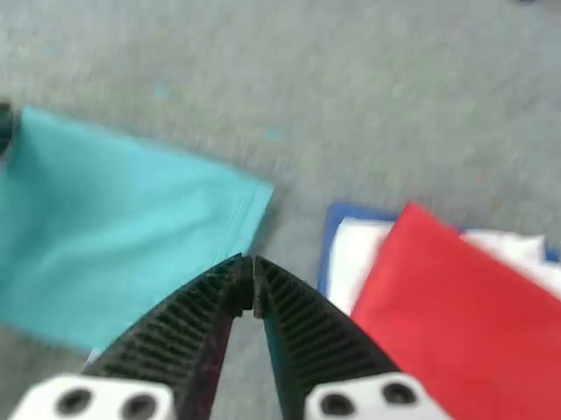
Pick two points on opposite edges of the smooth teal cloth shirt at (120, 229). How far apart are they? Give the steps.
True size ≈ 15.0 cm
Edge pixels: (83, 348), (149, 141)
Apparent size = √((149 - 83)² + (348 - 141)²) = 217 px
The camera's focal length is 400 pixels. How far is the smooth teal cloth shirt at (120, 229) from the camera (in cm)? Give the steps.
Depth = focal length · true size / apparent size = 400 · 15.0 / 217 = 27.6 cm
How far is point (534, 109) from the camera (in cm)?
32.0
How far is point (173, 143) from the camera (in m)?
0.283
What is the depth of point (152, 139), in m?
0.281
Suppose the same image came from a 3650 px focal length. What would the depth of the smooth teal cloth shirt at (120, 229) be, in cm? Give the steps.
Depth = focal length · true size / apparent size = 3650 · 15.0 / 217 = 252.3 cm
